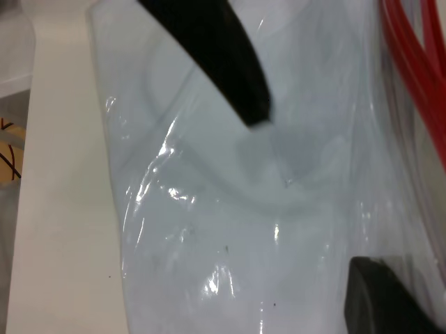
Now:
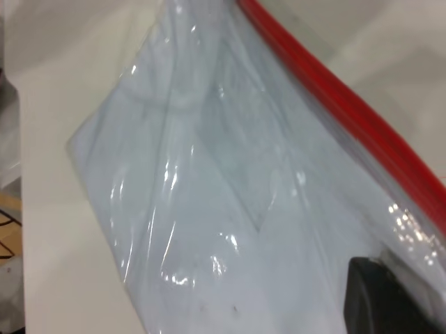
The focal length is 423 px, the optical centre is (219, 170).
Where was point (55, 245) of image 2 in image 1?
[61, 262]
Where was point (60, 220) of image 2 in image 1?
[73, 230]
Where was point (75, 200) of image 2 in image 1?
[97, 213]
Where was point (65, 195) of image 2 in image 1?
[84, 200]
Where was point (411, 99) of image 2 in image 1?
out of view
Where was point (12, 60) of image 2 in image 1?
out of view
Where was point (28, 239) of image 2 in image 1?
[27, 239]
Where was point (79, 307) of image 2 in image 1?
out of view
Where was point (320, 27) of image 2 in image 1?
out of view
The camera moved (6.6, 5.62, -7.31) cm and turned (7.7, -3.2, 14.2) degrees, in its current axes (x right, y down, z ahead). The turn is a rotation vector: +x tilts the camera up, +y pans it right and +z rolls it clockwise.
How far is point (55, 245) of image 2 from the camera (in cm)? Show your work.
In image 1: (61, 262)
Lens distortion: small
Without the rotation = (61, 262) rotated by (-7.7, 3.2, -14.2) degrees = (116, 356)
Disparity in y = 356 − 245 = 111 px
Pixels from centre = 356 − 170 = 186 px
Depth = (focal length × move down − pixels from centre × move ahead) / disparity = (423 × 5.62 − 186 × (-7.31)) / 111 = (2377.26 − (-1359.66)) / 111 = 3736.92 / 111 = 33.7 cm
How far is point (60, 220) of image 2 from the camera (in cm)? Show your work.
In image 1: (73, 230)
Lens distortion: small
Without the rotation = (73, 230) rotated by (-7.7, 3.2, -14.2) degrees = (121, 320)
Disparity in y = 320 − 220 = 100 px
Pixels from centre = 320 − 170 = 150 px
Depth = (focal length × move down − pixels from centre × move ahead) / disparity = (423 × 5.62 − 150 × (-7.31)) / 100 = (2377.26 − (-1096.5)) / 100 = 3473.76 / 100 = 34.7 cm
